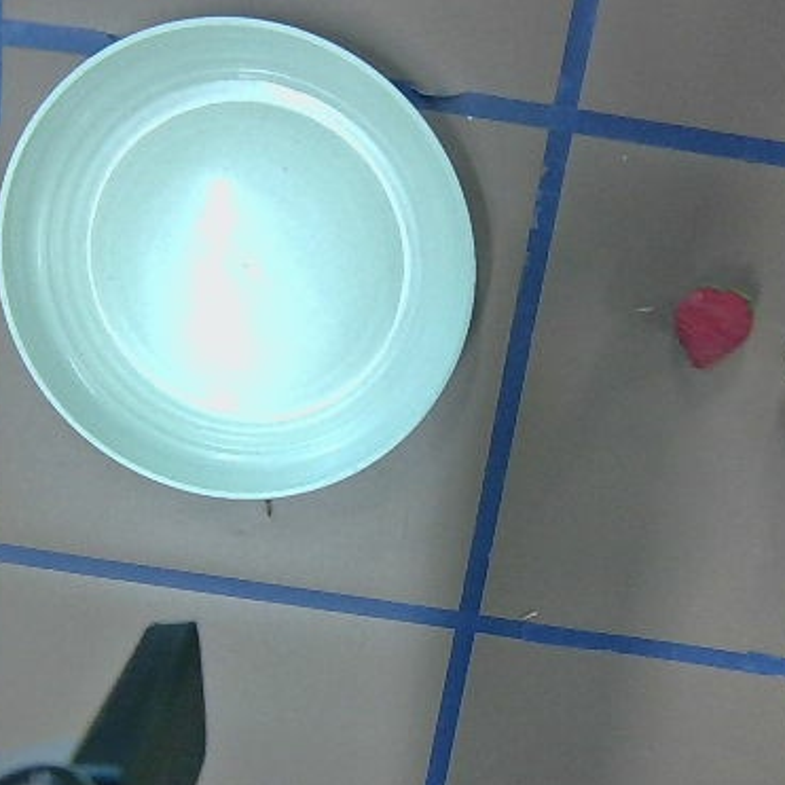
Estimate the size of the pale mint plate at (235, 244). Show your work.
Actual span ~ 19.4 cm
Edge pixels: (16, 148), (453, 366)
Span in the image = sqrt((453 - 16)**2 + (366 - 148)**2) = 488 px
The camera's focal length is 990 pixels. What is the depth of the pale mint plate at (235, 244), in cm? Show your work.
Depth = focal length * actual span / span in the image = 990 * 19.4 / 488 = 39.4 cm
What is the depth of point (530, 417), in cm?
44.5
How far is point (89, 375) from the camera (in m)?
0.426
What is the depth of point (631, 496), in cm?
45.6
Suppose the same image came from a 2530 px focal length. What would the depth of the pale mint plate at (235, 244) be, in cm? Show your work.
Depth = focal length * actual span / span in the image = 2530 * 19.4 / 488 = 100.6 cm
